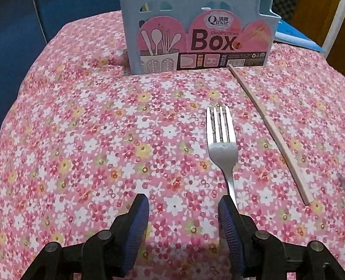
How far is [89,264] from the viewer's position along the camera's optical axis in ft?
0.183

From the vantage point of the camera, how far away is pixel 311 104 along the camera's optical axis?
0.180 m

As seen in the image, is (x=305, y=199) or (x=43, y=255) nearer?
(x=43, y=255)

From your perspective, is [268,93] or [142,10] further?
[268,93]

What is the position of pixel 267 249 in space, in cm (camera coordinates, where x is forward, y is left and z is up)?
(5.9, -3.8, -4.4)

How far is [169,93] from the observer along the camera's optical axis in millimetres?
183

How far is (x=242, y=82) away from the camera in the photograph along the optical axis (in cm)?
18.9

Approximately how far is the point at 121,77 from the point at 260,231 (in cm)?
20.2

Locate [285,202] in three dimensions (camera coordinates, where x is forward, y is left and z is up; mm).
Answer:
(117, -84, -46)

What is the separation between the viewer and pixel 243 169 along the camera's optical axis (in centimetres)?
13.4

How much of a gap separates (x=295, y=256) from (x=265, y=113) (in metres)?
0.136

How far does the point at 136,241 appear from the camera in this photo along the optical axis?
0.088 meters

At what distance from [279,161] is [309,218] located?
0.176 feet

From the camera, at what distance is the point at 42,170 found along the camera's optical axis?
13.8 cm

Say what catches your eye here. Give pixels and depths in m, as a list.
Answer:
- light blue utensil box (196, 37): 0.178 m
- metal fork (222, 150): 0.145 m
- wooden chopstick (271, 131): 0.153 m

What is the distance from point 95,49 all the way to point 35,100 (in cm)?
12.0

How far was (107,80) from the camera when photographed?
0.669 ft

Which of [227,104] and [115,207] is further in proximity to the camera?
[227,104]
